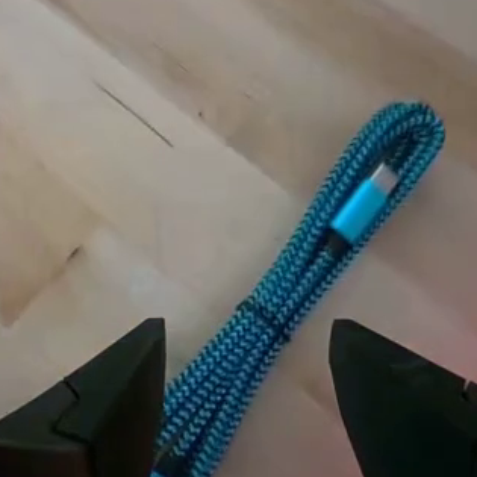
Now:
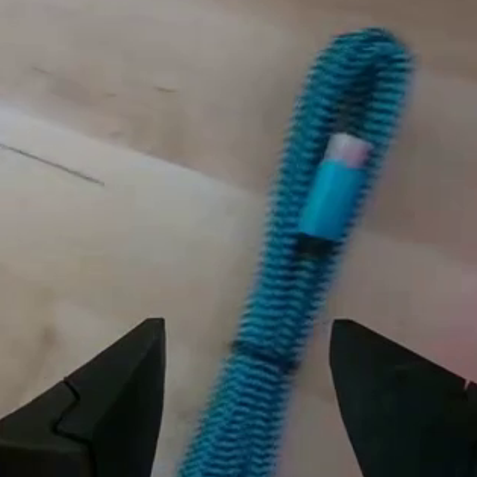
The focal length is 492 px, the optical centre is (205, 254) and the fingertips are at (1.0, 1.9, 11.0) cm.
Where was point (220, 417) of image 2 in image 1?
[211, 359]
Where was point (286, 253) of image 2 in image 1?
[312, 241]
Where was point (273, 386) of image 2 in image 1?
[264, 347]
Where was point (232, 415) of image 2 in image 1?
[222, 361]
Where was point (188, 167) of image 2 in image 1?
[250, 160]
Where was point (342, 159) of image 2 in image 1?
[379, 184]
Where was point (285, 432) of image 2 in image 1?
[260, 394]
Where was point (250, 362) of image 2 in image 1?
[253, 320]
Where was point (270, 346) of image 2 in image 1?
[273, 312]
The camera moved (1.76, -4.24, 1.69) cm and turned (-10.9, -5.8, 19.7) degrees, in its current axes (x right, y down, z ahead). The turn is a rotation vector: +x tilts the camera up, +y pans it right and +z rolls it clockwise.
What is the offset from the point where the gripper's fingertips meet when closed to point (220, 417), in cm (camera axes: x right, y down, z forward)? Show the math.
Same point in image 1: (211, 359)
Lens distortion: small
Corrected for the turn = (211, 359) rotated by (10.9, 5.8, -19.7) degrees = (278, 250)
Shift in y = 250 - 417 = -167 px
Pixels from centre = 250 - 254 = -4 px
Depth = (focal length * move down - pixels from centre * move ahead) / shift = (492 * (-4.24) - (-4) * 1.69) / (-167) = (-2086.08 - (-6.76)) / (-167) = -2079.32 / (-167) = 12.5 cm
Right of the camera = (x - centre x) * depth / focal length = (220 - 205) * 12.5 / 492 = 0.4 cm
Down from the camera = (y - centre y) * depth / focal length = (417 - 254) * 12.5 / 492 = 4.1 cm
Offset = (right, down, depth) - fingertips = (0.4, 4.1, 12.5) - (1.0, 1.9, 11.0) = (-0.6, 2.2, 1.5) cm
Between the fingers? no
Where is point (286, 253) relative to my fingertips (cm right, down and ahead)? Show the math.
Same point in image 1: (312, 241)
Lens distortion: small
Corrected for the turn = (312, 241) rotated by (10.9, 5.8, -19.7) degrees = (341, 99)
Shift in y = 99 - 253 = -154 px
Pixels from centre = 99 - 254 = -155 px
Depth = (focal length * move down - pixels from centre * move ahead) / shift = (492 * (-4.24) - (-155) * 1.69) / (-154) = (-2086.08 - (-261.95)) / (-154) = -1824.13 / (-154) = 11.8 cm
Right of the camera = (x - centre x) * depth / focal length = (286 - 205) * 11.8 / 492 = 1.9 cm
Down from the camera = (y - centre y) * depth / focal length = (253 - 254) * 11.8 / 492 = 0.0 cm
Offset = (right, down, depth) - fingertips = (1.9, 0.0, 11.8) - (1.0, 1.9, 11.0) = (0.9, -1.9, 0.8) cm
Between the fingers? no
